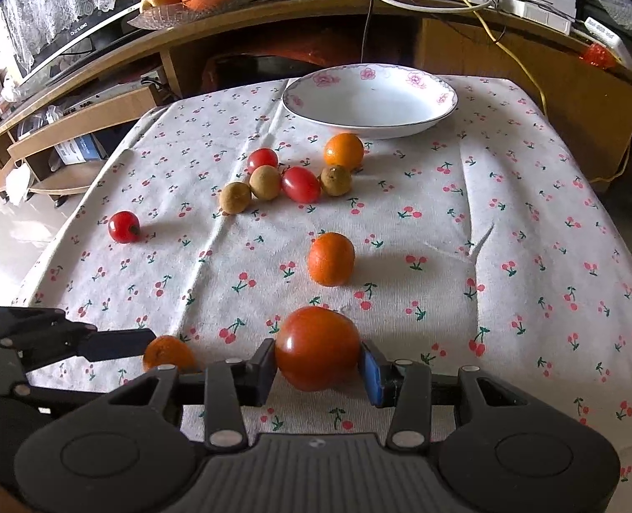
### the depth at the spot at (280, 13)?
Roughly 32.9 centimeters.

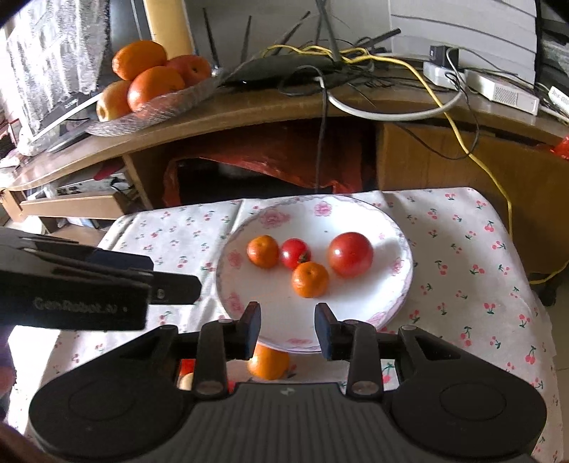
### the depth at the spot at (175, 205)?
Roughly 44.2 centimeters.

